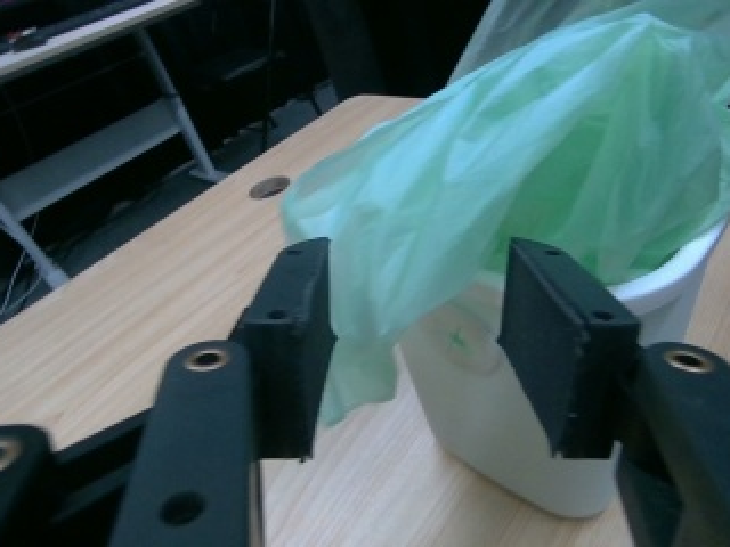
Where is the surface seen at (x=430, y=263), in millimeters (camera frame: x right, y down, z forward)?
(17, -3, 131)

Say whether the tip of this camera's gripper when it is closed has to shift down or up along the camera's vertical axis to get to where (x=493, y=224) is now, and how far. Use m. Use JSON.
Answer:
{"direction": "up", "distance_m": 0.020}

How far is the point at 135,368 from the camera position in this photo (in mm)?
391

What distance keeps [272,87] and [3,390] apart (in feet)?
7.064

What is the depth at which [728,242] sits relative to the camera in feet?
1.108

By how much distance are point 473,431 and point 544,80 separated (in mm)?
163

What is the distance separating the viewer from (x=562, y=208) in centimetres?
14.1

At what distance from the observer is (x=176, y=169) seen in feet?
7.627

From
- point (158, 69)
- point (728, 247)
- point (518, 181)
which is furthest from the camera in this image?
point (158, 69)

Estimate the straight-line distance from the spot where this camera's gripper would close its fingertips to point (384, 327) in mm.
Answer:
27

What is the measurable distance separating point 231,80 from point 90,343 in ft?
5.550

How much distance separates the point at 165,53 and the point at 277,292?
2288mm

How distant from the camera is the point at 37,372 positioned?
0.417 meters

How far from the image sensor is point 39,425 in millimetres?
369

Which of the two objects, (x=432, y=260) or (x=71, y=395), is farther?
(x=71, y=395)

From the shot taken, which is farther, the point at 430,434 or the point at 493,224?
the point at 430,434

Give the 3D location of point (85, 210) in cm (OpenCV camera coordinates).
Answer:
(-116.7, -26.3, 210.2)

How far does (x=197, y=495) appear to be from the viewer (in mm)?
50

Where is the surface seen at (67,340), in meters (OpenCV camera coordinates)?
(-0.262, 0.059, 0.443)

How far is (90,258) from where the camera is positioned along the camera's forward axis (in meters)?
1.960

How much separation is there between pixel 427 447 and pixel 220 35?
7.594 ft

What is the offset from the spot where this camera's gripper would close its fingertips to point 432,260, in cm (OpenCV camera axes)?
(0.4, -1.1, 1.7)

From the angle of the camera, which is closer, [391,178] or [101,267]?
[391,178]

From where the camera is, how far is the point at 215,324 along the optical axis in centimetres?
40.7

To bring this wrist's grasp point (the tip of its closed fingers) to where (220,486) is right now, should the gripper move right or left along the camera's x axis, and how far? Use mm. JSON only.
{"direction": "left", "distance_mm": 28}

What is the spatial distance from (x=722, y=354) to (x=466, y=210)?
0.782 ft

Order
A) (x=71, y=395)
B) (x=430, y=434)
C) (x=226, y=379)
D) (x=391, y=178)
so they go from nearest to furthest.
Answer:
(x=226, y=379)
(x=391, y=178)
(x=430, y=434)
(x=71, y=395)
